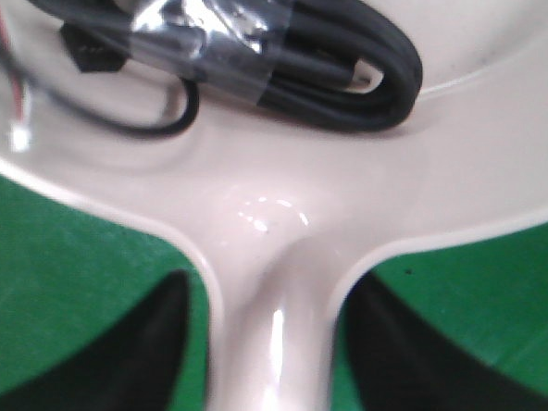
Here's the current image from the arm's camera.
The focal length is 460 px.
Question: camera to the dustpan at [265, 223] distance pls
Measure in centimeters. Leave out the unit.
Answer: 13.7

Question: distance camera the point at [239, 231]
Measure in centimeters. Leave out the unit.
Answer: 13.1

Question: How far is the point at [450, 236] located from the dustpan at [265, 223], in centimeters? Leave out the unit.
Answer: 5.2

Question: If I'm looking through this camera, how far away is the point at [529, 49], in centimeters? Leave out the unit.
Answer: 14.5

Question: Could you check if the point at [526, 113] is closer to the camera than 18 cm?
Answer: Yes

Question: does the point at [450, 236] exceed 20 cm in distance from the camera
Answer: No

